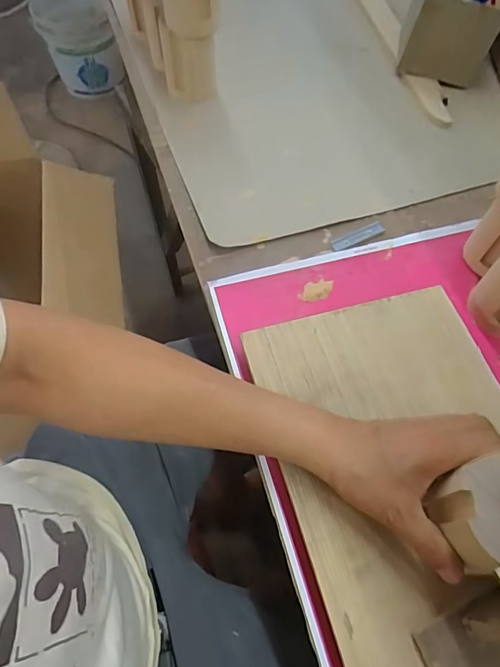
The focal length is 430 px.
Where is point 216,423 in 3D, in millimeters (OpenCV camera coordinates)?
(-26, 71, 337)

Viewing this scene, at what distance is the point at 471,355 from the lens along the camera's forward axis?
436mm

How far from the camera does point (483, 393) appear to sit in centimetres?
41.6

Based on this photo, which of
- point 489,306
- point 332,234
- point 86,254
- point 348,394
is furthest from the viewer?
point 86,254

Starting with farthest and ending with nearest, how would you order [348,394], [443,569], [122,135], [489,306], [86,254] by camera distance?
[122,135], [86,254], [489,306], [348,394], [443,569]

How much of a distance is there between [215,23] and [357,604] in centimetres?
70.6

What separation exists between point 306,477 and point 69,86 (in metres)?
1.849

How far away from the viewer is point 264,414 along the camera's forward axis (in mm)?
331

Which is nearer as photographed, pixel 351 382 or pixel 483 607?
pixel 483 607

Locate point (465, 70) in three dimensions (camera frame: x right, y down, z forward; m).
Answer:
(0.353, -0.428, 0.691)

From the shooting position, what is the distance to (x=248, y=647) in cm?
43.7

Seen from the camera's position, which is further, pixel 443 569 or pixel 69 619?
pixel 443 569

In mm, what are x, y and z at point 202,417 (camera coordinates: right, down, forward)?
(-36, 67, 336)

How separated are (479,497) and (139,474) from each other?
385mm

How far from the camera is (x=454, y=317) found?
45.2 centimetres

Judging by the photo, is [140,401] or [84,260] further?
[84,260]

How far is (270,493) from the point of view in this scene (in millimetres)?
397

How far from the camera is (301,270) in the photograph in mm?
531

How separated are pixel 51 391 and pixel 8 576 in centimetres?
12.5

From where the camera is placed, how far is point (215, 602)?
1.522 feet

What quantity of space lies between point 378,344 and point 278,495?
18.6 cm

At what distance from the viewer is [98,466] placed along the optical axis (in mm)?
504
